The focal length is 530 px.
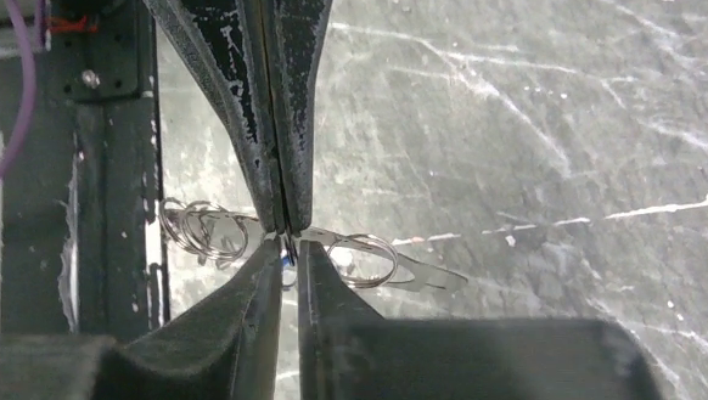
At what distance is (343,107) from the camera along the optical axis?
41.7cm

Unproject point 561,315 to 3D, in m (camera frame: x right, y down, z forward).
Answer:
(0.149, 0.083, 0.396)

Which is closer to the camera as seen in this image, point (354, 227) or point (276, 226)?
point (276, 226)

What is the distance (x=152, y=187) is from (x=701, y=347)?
0.396 metres

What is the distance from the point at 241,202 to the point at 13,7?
20.9 cm

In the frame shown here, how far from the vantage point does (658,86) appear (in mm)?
441

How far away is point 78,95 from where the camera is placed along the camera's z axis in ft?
1.302

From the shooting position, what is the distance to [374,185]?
0.405 metres

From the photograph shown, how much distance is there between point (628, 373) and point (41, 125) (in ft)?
1.470

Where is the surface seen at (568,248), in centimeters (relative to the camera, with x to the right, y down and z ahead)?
(15.8, 3.6, 40.5)

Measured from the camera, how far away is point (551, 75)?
437 millimetres

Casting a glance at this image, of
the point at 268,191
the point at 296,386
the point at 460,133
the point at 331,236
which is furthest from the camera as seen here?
the point at 460,133

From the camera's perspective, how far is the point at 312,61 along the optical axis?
0.339ft

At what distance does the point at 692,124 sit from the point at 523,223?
16.3 centimetres

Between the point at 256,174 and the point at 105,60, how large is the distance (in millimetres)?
354

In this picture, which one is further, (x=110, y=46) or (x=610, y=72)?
(x=610, y=72)

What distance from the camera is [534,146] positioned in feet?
1.382

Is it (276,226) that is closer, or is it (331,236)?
(276,226)

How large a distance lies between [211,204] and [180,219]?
2.5cm

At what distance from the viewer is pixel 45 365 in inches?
1.53

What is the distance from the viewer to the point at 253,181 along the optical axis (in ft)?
0.392

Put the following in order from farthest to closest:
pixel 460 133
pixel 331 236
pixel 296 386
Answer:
pixel 460 133
pixel 331 236
pixel 296 386

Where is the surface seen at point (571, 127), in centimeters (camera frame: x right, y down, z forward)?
(17.0, -5.8, 42.8)
